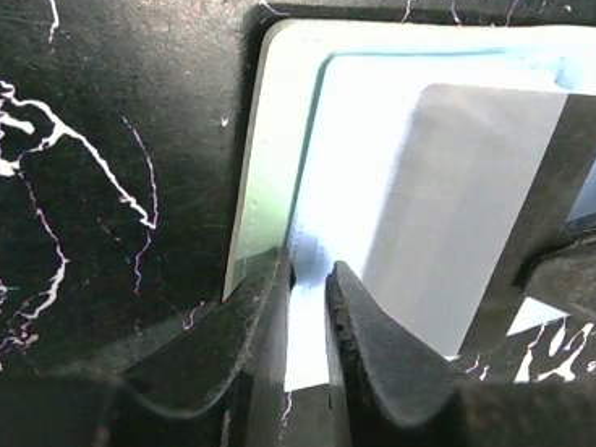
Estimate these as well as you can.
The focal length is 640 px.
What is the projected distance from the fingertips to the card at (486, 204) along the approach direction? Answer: 2.0 cm
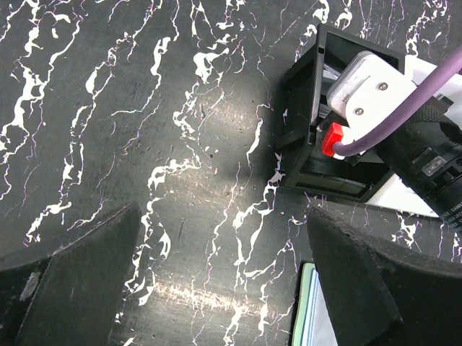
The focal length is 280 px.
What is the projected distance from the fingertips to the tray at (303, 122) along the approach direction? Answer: 16.5 cm
